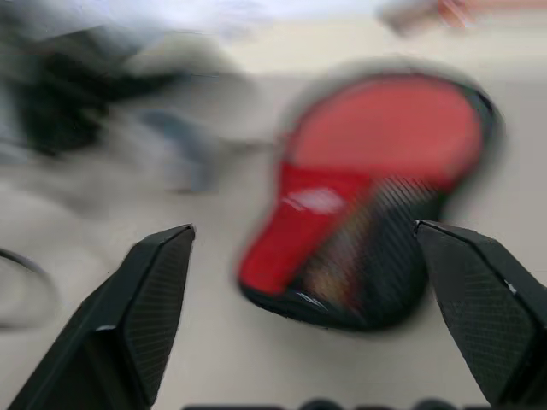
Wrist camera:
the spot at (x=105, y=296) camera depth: 0.063m
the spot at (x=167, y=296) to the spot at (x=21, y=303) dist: 0.299m
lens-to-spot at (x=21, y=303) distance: 0.296m
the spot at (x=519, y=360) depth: 0.062m
